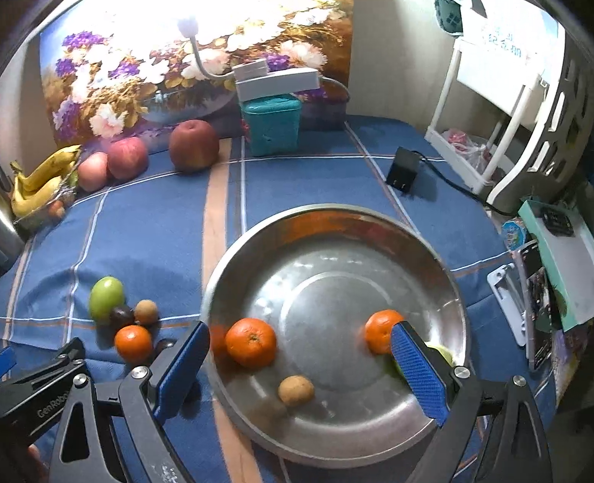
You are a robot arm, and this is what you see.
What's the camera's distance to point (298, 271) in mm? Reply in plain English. Looking through the camera, point (298, 271) is about 230 millimeters away.
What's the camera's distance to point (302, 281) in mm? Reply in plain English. Looking through the camera, point (302, 281) is about 225 millimeters away.
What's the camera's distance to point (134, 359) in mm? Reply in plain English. Looking through the camera, point (134, 359) is about 146 millimeters away.
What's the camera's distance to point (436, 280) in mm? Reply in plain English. Looking through the camera, point (436, 280) is about 206 millimeters away.
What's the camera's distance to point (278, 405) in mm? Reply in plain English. Looking through the camera, point (278, 405) is about 152 millimeters away.
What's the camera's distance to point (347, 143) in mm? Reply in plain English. Looking through the camera, point (347, 143) is about 381 millimeters away.
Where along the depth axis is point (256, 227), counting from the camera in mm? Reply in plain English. Seen from the camera, point (256, 227) lies at a depth of 217 millimeters.
